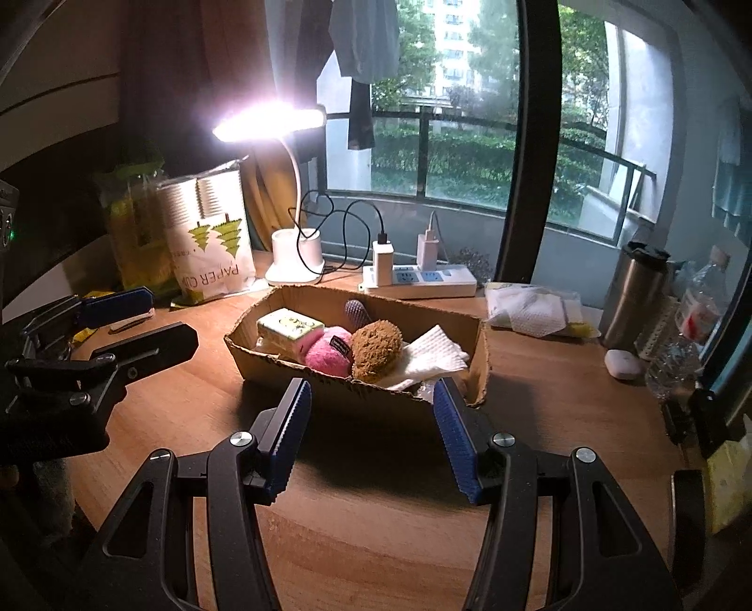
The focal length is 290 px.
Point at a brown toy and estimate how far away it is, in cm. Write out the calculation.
Pixel: (377, 344)
Opposite edges: (352, 351), (401, 351)
Size in pixels = 401 - 352 = 49 px
Real size ≈ 4.9 cm
Depth = focal length * real size / size in pixels = 290 * 4.9 / 49 = 29.0 cm
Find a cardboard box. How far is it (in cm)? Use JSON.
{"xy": [322, 304], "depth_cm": 36.6}
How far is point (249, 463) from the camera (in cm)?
7.0
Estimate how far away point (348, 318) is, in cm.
35.2
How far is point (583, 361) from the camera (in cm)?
32.7
